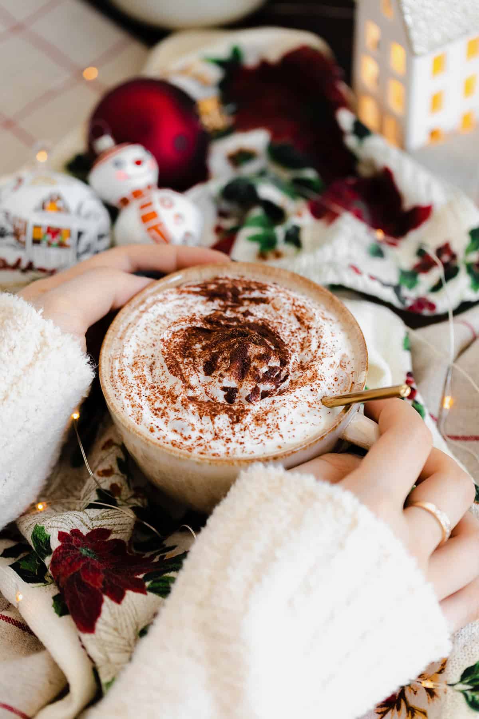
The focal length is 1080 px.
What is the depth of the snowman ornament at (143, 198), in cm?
56.3
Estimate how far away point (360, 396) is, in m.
0.408
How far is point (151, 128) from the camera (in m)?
0.597
